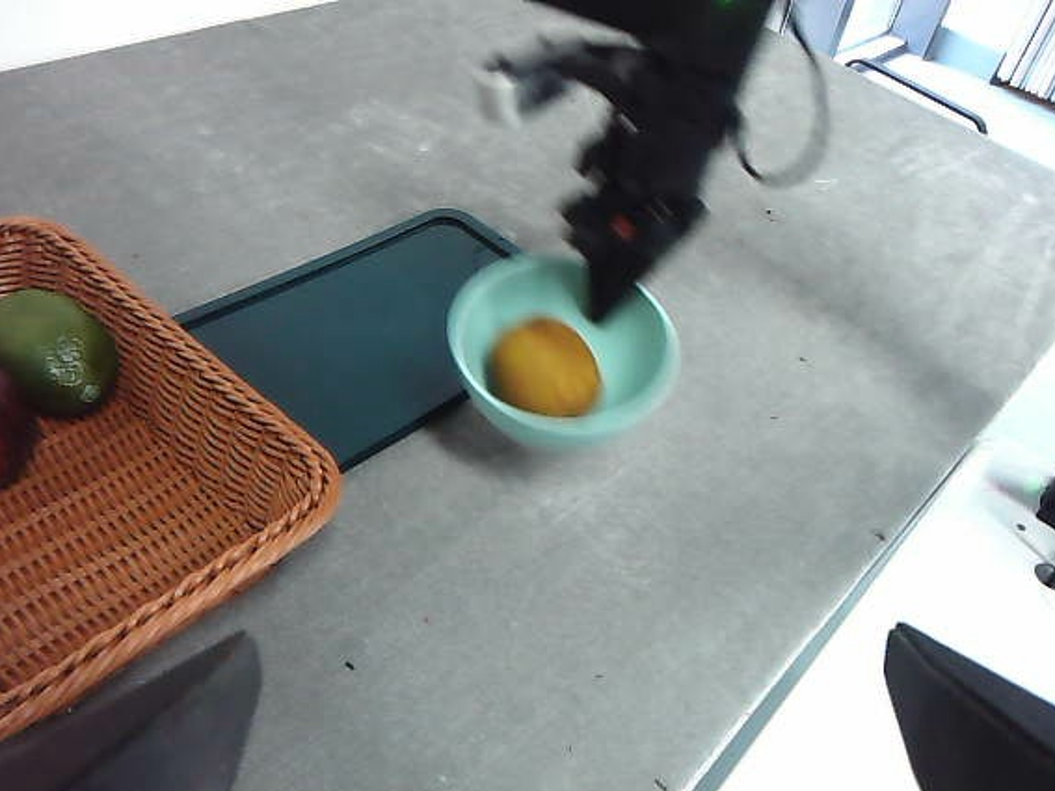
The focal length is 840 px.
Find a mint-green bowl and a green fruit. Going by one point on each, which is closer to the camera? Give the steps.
Mint-green bowl: pixel (633, 343), depth ≈ 51.0 cm
Green fruit: pixel (60, 358), depth ≈ 43.5 cm
Comparison: 43.5 < 51.0
Closer: green fruit
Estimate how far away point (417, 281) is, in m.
0.613
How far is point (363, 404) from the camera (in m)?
0.521
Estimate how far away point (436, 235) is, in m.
0.655
